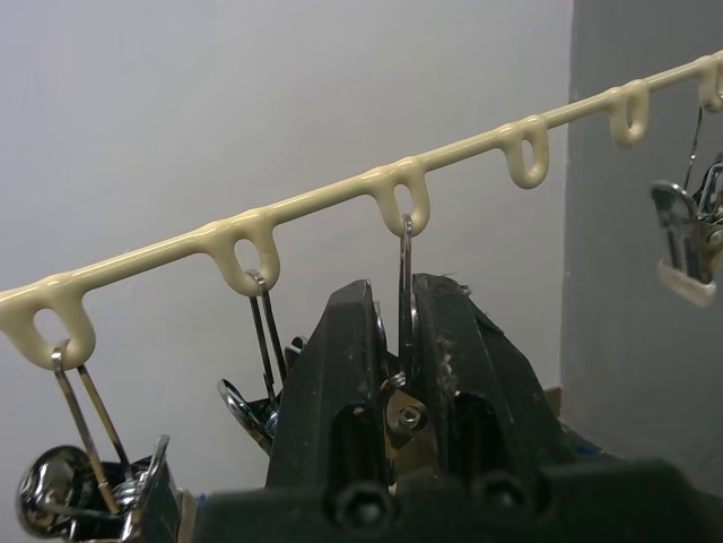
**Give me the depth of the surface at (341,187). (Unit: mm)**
120 mm

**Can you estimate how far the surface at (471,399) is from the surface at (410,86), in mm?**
714 mm

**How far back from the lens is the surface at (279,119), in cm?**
67.8 cm

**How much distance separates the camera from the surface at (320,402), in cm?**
6.6 cm

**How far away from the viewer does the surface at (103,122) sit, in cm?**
61.9 cm

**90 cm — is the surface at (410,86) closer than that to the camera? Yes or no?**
Yes

